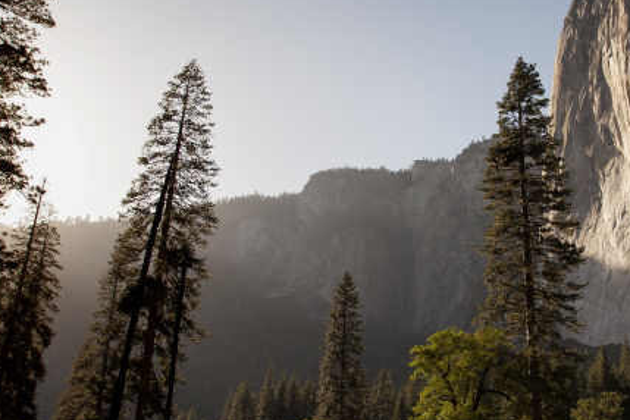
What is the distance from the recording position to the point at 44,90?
15404mm

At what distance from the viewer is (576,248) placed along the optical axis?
72.3 ft

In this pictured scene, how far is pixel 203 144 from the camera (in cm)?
2455

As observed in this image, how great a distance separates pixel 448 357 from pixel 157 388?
1056cm

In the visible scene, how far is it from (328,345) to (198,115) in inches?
939

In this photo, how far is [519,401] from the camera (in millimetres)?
22280

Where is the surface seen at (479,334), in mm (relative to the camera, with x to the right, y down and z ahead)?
(6469, 4720, 23886)

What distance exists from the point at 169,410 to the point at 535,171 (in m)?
16.0

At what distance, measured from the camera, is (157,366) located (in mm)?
25508

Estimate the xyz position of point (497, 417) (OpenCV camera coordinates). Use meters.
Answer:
(7.01, 7.77, 23.43)

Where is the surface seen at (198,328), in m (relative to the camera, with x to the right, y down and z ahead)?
(-3.89, 4.27, 24.69)

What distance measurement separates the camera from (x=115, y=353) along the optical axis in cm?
3224

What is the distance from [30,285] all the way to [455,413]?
746 inches

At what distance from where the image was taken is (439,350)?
973 inches

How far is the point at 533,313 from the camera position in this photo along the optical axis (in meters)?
21.7

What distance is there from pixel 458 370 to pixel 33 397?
1931 cm

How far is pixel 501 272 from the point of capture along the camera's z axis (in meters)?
22.3
